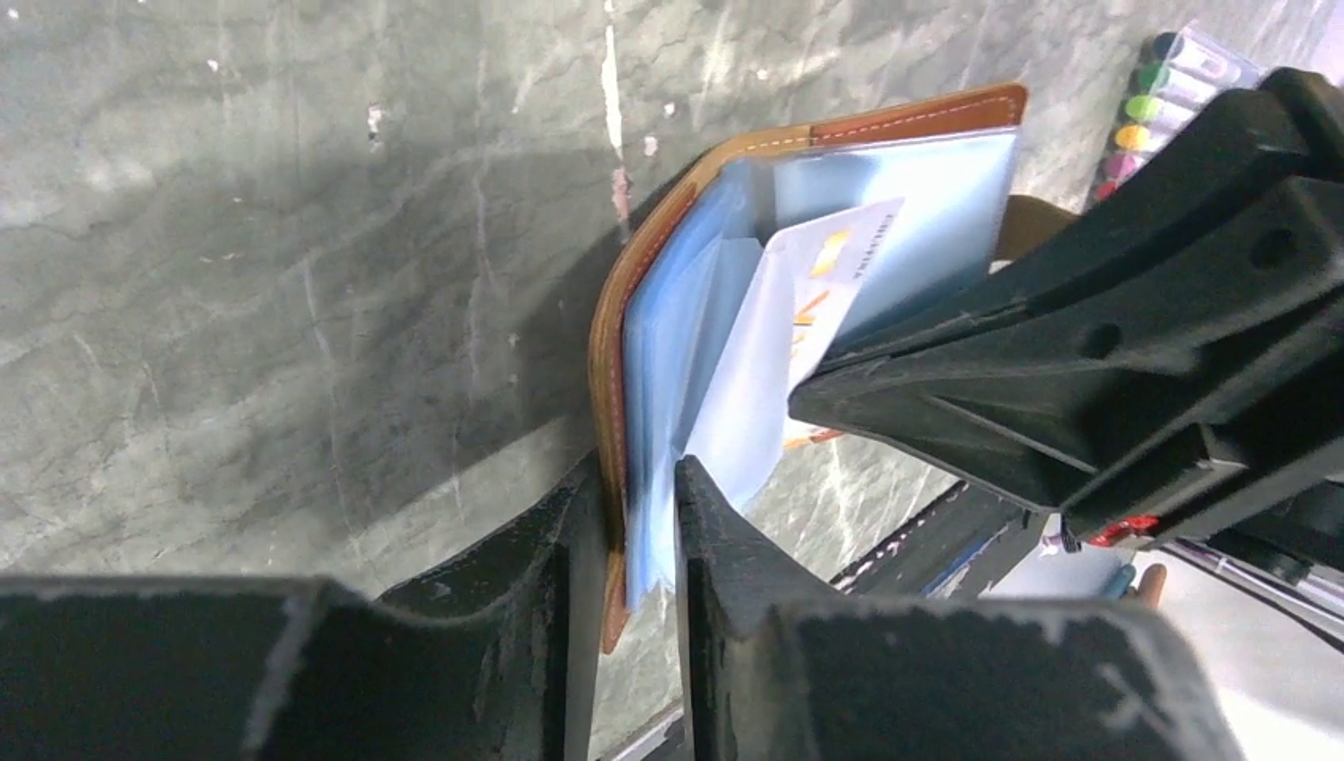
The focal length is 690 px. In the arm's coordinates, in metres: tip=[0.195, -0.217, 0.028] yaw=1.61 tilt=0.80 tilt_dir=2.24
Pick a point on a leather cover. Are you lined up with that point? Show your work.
Leather cover: at (609, 397)
Spot straight below the gripper: (642, 465)
Error right in the image ≈ -0.009 m
Error up in the image ≈ 0.019 m
Image right, in the arm's axes = (cos(yaw), sin(yaw)) = (cos(1.61), sin(1.61)) = (-0.039, 0.999)
Image up, in the arm's axes = (-sin(yaw), cos(yaw)) = (-0.999, -0.039)
Move = error right × image right + error up × image up = -0.009 × (-0.039, 0.999) + 0.019 × (-0.999, -0.039) = (-0.019, -0.010) m
Goal = tip + move = (0.195, -0.217) + (-0.019, -0.010) = (0.176, -0.227) m
Distance to move = √((-0.019)² + (-0.010)²) = 0.021 m
Lined up (within 0.02 m)? 0.021 ≥ 0.02, so no
